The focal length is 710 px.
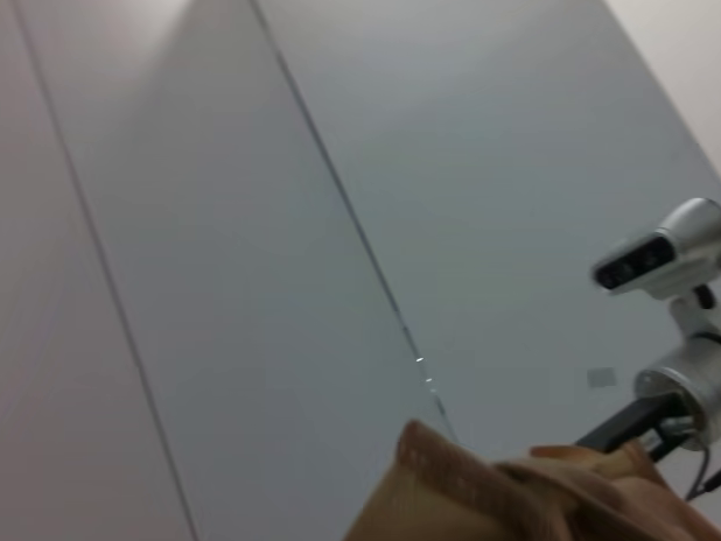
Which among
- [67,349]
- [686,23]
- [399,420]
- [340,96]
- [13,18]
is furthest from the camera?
[686,23]

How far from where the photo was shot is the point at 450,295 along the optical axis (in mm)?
890

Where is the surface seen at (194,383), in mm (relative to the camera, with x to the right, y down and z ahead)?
(-145, 99, 621)

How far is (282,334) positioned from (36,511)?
316 millimetres

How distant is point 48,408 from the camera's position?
1.686 ft

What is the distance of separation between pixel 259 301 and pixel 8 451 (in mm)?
309

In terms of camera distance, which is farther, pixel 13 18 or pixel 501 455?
pixel 501 455

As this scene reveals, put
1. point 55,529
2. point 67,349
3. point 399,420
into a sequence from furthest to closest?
point 399,420
point 67,349
point 55,529

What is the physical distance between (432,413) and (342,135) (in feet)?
1.294

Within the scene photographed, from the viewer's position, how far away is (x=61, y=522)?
18.85 inches

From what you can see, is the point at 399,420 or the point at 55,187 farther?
the point at 399,420

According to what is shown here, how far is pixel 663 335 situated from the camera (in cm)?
77.4

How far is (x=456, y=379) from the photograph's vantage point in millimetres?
877

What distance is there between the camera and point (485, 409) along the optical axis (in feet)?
2.810

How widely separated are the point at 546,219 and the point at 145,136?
459 mm

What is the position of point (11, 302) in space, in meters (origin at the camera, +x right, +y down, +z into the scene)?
(-0.262, 0.024, 0.536)

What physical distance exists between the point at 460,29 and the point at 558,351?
416 mm

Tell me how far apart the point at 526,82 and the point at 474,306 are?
0.906 ft

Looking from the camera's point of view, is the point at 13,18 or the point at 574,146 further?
the point at 574,146

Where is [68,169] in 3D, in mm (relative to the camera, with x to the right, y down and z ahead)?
(-262, -91, 641)

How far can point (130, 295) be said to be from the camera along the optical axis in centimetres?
62.0

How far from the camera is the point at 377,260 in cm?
94.1

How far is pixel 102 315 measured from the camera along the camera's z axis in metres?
0.589
